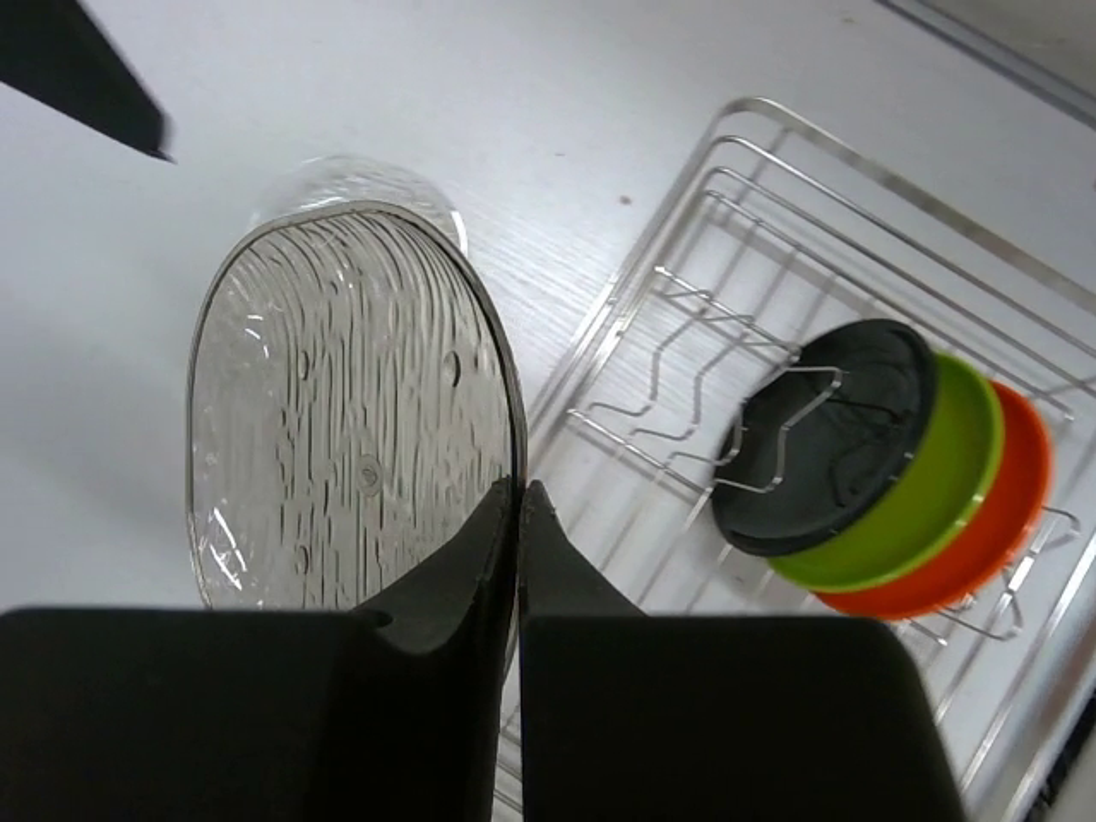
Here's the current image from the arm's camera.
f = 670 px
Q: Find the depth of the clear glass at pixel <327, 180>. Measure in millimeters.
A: It's 459 mm away.
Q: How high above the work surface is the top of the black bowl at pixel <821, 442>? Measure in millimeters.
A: It reaches 138 mm.
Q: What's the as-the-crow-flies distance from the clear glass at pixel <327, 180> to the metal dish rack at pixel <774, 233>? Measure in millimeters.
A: Estimated: 304 mm.
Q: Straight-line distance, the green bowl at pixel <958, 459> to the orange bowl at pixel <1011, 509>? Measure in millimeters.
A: My estimate is 31 mm.
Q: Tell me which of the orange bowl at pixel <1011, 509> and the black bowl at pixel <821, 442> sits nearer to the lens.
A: It's the orange bowl.
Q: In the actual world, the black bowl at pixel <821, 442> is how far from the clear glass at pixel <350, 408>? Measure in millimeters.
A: They're about 270 mm apart.
